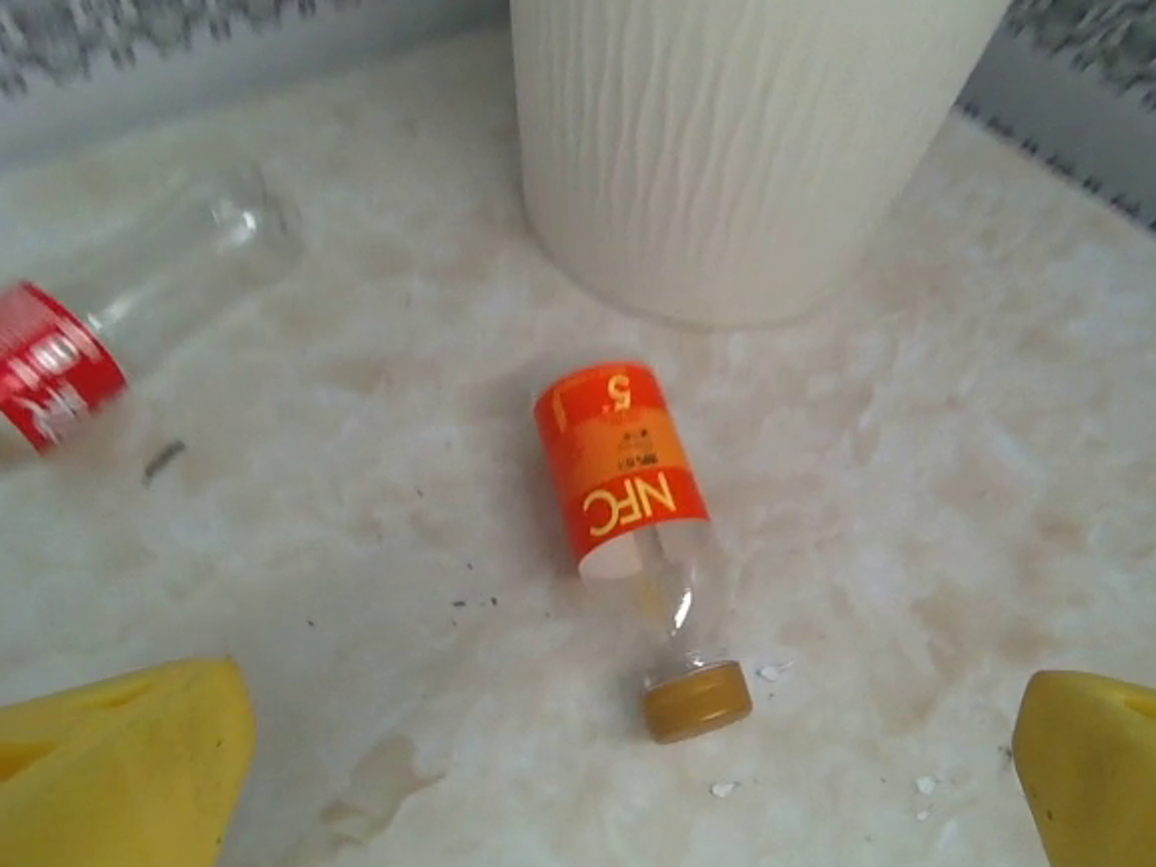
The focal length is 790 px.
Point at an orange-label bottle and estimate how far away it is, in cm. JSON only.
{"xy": [617, 460], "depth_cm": 31.3}
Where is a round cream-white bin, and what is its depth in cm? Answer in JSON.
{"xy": [737, 89], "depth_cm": 31.5}
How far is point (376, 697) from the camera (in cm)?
30.7
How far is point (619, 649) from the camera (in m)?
0.329
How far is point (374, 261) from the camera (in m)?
0.445
